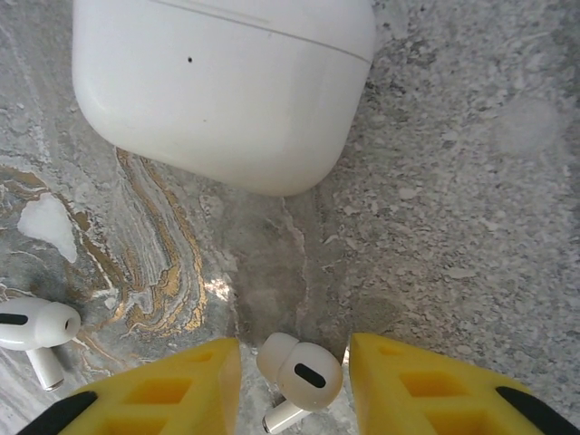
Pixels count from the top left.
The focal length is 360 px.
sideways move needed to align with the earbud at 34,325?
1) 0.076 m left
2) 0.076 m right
1)
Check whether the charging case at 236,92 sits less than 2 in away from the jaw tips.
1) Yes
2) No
2)
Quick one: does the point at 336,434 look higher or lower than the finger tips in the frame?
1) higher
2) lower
2)
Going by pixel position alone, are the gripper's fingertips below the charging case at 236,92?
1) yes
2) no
1)
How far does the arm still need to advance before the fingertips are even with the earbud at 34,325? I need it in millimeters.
10 mm
